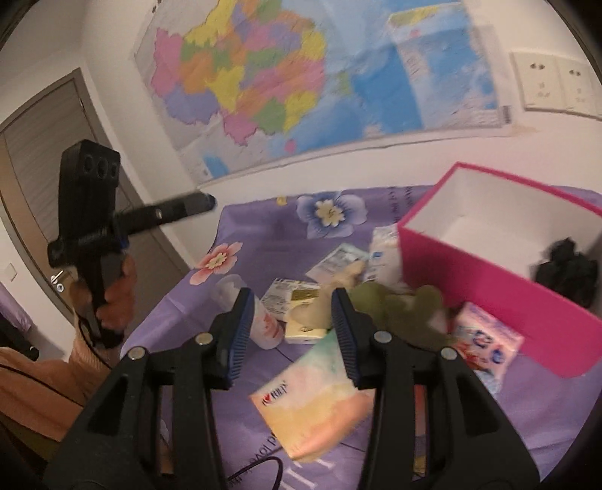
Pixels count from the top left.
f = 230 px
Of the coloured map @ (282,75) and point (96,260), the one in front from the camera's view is point (96,260).
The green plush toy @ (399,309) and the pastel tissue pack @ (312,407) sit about twelve centimetres from each other.
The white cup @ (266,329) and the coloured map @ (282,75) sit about forty-two centimetres from each other.
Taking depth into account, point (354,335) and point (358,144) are thirty-seven centimetres apart.
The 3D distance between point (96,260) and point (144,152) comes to one hundred six centimetres.
